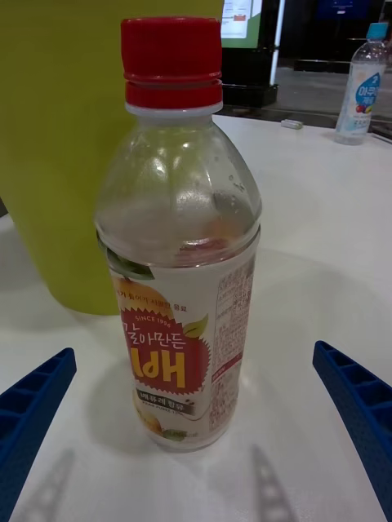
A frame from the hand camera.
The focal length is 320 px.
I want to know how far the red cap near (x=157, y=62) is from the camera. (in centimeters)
Approximately 8.9 cm.

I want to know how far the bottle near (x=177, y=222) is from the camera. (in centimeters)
Approximately 10.6 cm.

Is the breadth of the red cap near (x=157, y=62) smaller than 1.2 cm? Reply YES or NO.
NO

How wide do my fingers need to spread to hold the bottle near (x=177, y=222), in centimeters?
Best guess: 6.3 cm.

